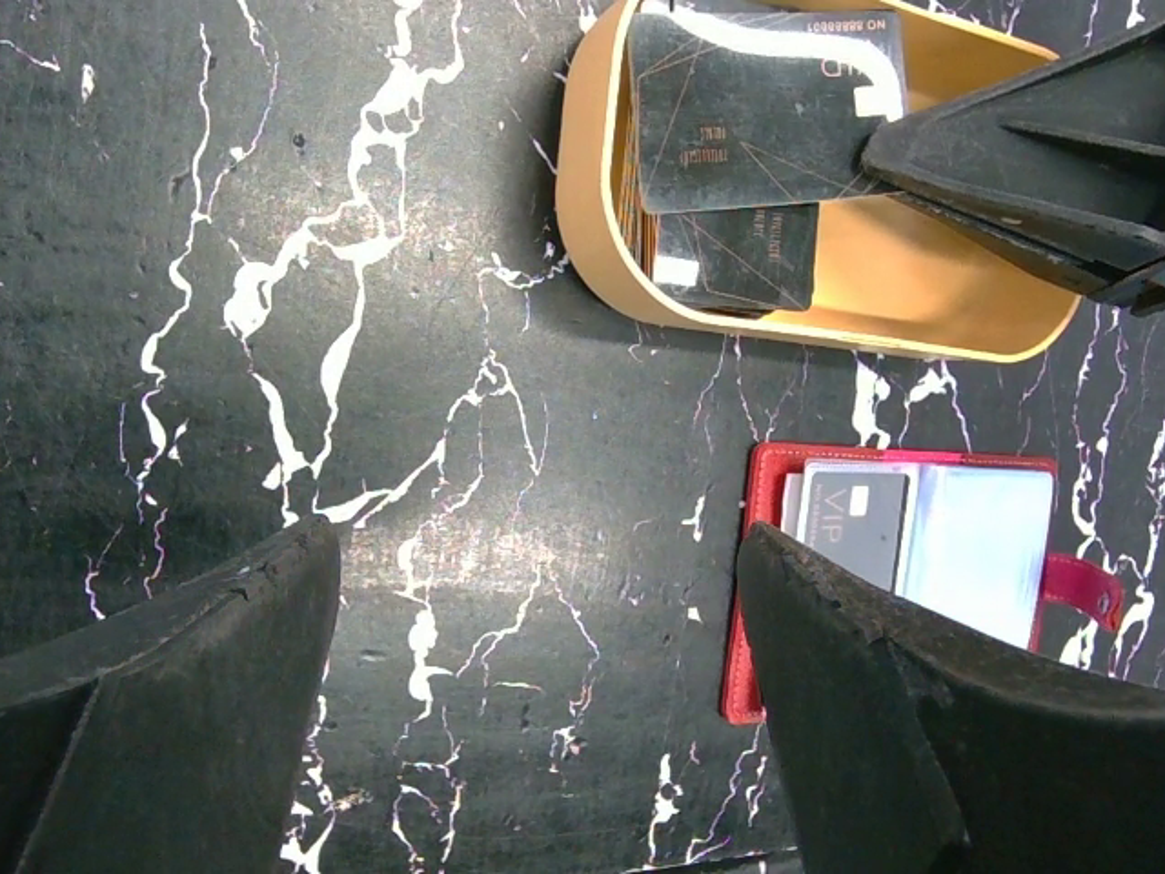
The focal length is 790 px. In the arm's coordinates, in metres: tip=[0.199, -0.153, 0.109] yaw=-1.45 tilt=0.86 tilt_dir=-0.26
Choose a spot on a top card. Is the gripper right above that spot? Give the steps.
Top card: pixel (754, 99)
Where the gripper would land: (416, 474)
Error right in the picture ≈ 0.091 m
Error up in the picture ≈ 0.109 m
Picture right, in the arm's axes = (cos(yaw), sin(yaw)) = (cos(-1.45), sin(-1.45)) = (0.121, -0.993)
Picture up, in the arm's axes = (-sin(yaw), cos(yaw)) = (0.993, 0.121)
Move = error right · picture right + error up · picture up = 0.091 · (0.121, -0.993) + 0.109 · (0.993, 0.121) = (0.119, -0.077) m
New position = tip + move = (0.199, -0.153) + (0.119, -0.077) = (0.318, -0.230) m
Length of the move = √(0.119² + (-0.077)²) = 0.142 m
Lined up (within 0.02 m)? 0.142 ≥ 0.02, so no
